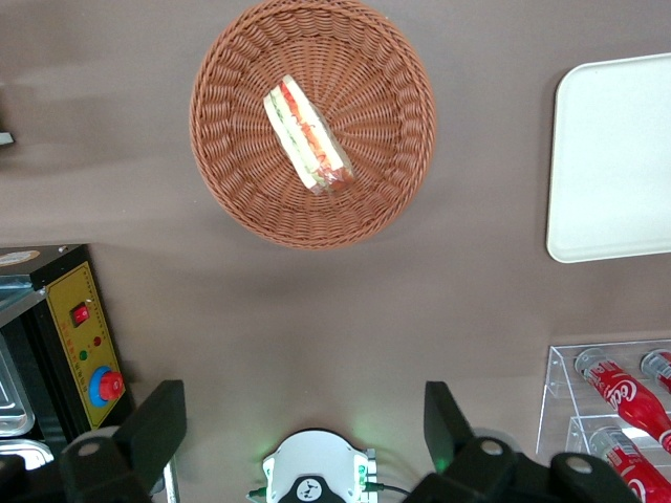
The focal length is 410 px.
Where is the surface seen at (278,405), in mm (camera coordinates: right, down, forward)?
(-103, 254, 695)

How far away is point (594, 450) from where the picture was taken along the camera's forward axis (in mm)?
631

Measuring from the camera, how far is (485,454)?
101 millimetres

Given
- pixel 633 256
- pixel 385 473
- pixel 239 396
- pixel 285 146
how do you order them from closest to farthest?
pixel 285 146, pixel 633 256, pixel 239 396, pixel 385 473

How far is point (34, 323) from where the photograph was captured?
1.633ft

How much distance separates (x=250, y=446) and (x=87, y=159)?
21.20 inches

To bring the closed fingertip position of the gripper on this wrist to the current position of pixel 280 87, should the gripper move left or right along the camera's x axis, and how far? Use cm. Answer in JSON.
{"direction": "left", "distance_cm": 5.6}

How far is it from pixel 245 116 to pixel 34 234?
1.192 ft

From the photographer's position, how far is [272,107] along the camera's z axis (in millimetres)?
478

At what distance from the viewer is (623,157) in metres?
0.544

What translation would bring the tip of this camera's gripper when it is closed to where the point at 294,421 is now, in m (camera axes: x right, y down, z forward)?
(-0.065, 0.235, 0.544)

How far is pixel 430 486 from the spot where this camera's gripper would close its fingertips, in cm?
8.6

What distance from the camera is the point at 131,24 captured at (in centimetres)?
49.2

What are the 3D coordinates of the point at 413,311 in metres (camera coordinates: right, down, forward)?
(0.116, 0.085, 0.630)

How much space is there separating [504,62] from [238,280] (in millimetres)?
466

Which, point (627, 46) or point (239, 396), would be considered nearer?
point (627, 46)

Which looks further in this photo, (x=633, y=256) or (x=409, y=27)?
(x=633, y=256)

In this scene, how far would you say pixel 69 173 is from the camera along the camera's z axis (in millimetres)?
556

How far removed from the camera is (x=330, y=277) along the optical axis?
0.609m

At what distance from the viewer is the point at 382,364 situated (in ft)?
2.179

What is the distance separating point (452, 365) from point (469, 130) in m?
0.368

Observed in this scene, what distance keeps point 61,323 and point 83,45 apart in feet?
1.160

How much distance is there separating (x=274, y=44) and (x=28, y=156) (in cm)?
36.8

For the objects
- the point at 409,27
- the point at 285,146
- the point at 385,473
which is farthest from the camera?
the point at 385,473

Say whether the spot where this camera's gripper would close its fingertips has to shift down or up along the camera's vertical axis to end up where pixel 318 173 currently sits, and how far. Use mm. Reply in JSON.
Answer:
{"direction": "up", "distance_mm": 141}

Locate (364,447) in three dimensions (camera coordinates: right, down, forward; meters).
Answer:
(0.047, 0.343, 0.728)

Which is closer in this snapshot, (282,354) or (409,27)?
(409,27)
